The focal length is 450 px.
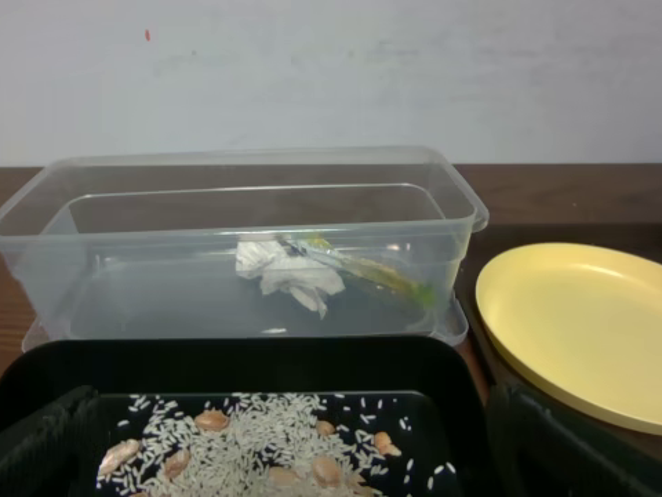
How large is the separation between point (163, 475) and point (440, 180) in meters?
0.263

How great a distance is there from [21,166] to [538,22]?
0.677 metres

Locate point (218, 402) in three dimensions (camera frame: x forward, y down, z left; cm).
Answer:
(27.6, 9.7, 7.1)

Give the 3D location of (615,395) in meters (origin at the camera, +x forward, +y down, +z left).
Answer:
(0.295, 0.093, -0.179)

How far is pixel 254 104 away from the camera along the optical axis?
55.2 centimetres

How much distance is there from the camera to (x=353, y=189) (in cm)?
38.3

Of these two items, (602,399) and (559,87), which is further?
(559,87)

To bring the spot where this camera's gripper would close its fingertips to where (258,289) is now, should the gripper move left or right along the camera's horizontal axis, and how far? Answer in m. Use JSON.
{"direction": "left", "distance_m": 0.039}

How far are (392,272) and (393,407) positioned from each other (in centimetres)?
8.4

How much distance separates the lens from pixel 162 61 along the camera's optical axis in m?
0.519

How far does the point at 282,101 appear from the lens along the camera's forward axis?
0.552 m

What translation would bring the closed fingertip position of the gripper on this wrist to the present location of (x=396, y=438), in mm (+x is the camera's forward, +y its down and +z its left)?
(167, 76, -46)

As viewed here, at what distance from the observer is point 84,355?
0.866 feet

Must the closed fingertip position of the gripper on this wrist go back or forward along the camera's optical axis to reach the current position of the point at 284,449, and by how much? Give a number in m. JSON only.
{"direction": "forward", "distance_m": 0.157}

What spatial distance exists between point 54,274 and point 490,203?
0.438 meters

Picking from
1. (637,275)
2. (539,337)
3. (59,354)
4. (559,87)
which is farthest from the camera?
(559,87)

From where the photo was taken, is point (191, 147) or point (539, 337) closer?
point (539, 337)

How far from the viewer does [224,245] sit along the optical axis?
10.22 inches

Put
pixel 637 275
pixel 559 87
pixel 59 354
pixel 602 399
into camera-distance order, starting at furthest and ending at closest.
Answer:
pixel 559 87 > pixel 637 275 > pixel 602 399 > pixel 59 354

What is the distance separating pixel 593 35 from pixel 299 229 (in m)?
0.475

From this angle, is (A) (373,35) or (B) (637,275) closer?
(B) (637,275)

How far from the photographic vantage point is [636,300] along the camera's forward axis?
37.3cm

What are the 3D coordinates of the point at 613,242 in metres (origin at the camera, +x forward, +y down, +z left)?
(0.442, -0.006, -0.265)

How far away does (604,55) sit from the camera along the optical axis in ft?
1.781

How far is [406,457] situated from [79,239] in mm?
222

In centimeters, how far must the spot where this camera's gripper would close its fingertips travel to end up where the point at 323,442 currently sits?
18.0

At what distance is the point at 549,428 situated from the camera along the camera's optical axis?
0.077 metres
